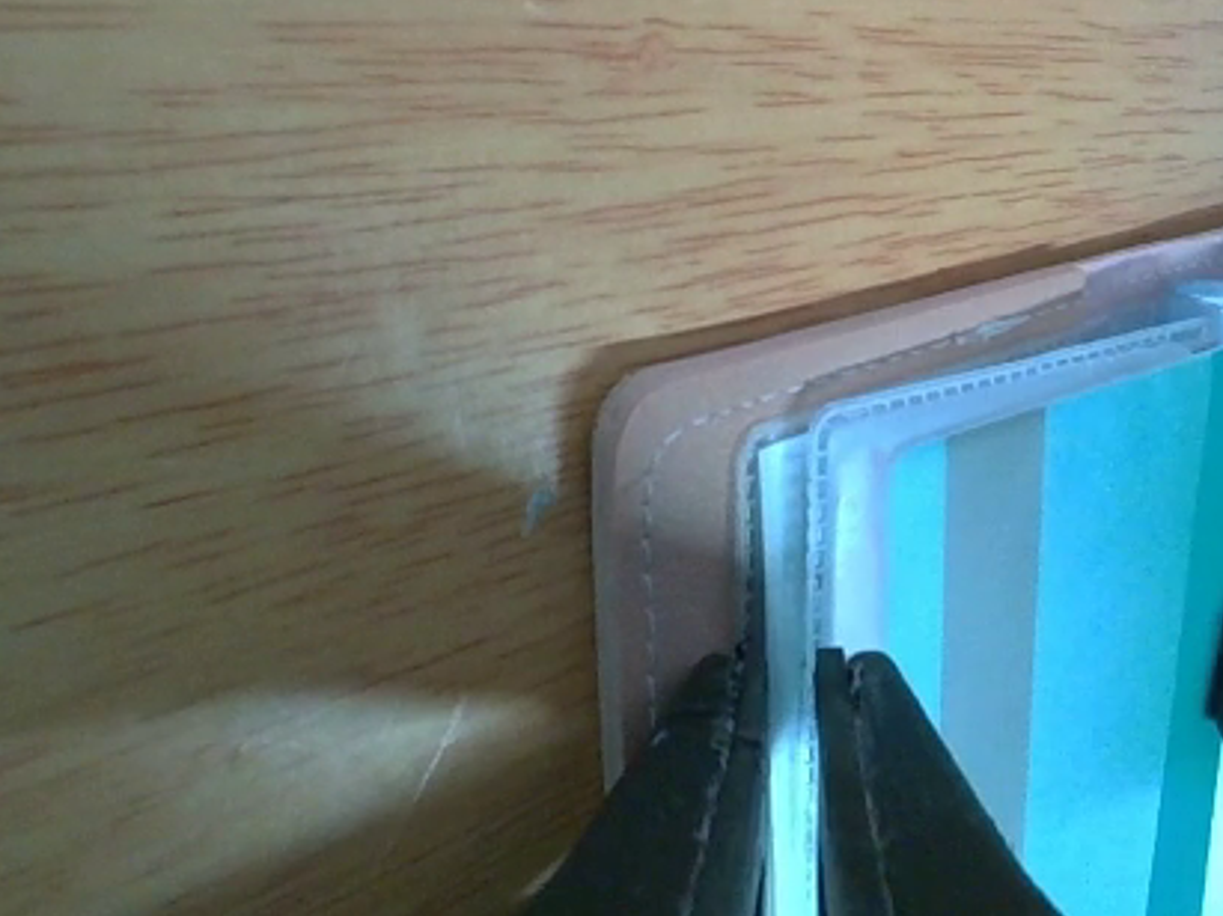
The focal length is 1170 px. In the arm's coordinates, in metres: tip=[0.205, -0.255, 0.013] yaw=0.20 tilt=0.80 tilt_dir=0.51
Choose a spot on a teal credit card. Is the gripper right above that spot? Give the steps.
Teal credit card: pixel (1063, 536)
Where the gripper would land: (781, 712)
Gap right in the picture ≈ 0.036 m
Gap up in the picture ≈ 0.006 m
Picture right, in the arm's axes = (cos(yaw), sin(yaw)) = (cos(0.20), sin(0.20)) = (0.980, 0.199)
Picture up, in the arm's axes = (-sin(yaw), cos(yaw)) = (-0.199, 0.980)
Move = gap right × picture right + gap up × picture up = 0.036 × (0.980, 0.199) + 0.006 × (-0.199, 0.980) = (0.034, 0.013) m
Target = tip + move = (0.205, -0.255) + (0.034, 0.013) = (0.239, -0.242) m
Distance to move = √(0.034² + 0.013²) = 0.036 m
Lined up (within 0.02 m)? 0.036 ≥ 0.02, so no
